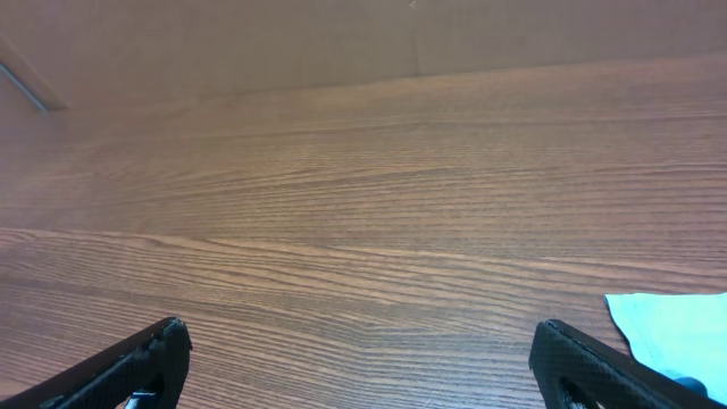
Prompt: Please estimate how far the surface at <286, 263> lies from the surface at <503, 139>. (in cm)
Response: Roughly 27.2 cm.

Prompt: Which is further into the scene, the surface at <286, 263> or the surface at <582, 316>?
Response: Looks like the surface at <286, 263>.

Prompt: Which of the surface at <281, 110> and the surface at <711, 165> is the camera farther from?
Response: The surface at <281, 110> is further away.

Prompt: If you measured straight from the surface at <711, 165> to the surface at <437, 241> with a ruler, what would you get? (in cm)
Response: ~25.0 cm

